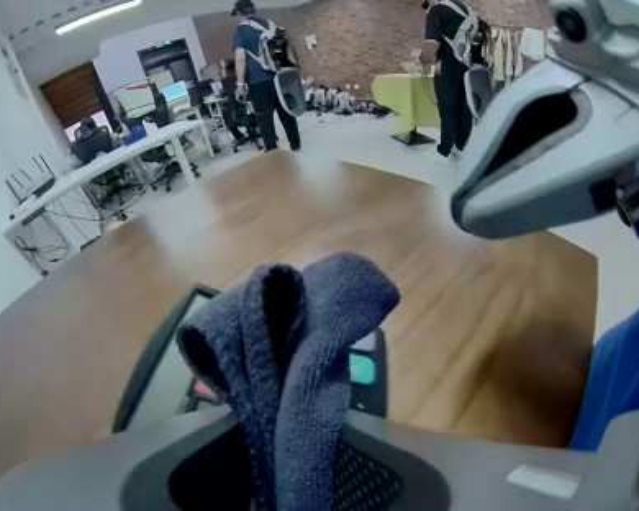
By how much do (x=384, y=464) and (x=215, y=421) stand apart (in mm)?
56

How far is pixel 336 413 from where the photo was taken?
7.3 cm

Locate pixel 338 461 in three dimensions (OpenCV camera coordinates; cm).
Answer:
(0.9, 6.8, 6.7)

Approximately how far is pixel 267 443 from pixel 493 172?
0.162 m

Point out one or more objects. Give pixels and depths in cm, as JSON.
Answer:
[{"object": "dark blue cloth", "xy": [303, 377], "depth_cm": 7.7}]

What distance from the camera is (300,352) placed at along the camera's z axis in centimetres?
8.5

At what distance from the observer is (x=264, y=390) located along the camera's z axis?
2.93 inches

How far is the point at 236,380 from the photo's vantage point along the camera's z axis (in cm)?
7.2

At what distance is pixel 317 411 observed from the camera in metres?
0.071

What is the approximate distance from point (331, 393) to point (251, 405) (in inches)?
1.11

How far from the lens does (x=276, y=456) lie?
0.067 metres

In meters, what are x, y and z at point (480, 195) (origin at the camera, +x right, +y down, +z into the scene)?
(0.081, -0.031, 0.116)

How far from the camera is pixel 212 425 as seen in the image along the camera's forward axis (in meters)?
0.066

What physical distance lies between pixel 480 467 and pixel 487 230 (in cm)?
10.3

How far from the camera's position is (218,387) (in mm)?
76
